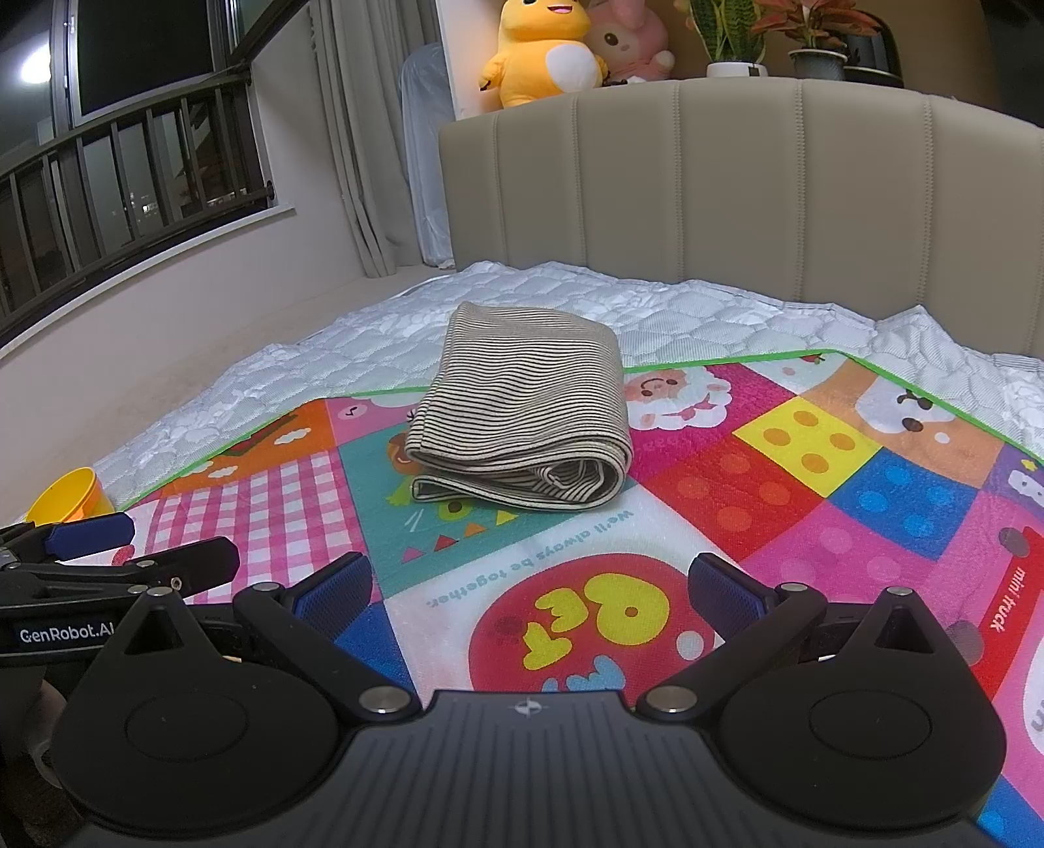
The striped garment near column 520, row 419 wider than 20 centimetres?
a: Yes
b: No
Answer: b
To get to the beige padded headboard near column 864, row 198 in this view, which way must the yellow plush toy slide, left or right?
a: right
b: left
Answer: a
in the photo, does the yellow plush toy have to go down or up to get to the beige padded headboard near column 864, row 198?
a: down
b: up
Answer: a
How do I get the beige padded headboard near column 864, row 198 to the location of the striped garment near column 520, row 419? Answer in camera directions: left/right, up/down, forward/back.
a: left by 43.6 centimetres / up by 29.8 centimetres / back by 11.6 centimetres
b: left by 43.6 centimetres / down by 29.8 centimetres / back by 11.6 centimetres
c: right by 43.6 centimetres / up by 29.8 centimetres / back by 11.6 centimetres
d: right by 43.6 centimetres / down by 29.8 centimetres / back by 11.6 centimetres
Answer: b
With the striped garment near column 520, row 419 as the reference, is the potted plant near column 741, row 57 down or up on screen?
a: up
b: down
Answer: a
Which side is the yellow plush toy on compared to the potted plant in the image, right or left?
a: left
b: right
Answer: a
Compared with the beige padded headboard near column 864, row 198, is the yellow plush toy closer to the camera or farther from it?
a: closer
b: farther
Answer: b
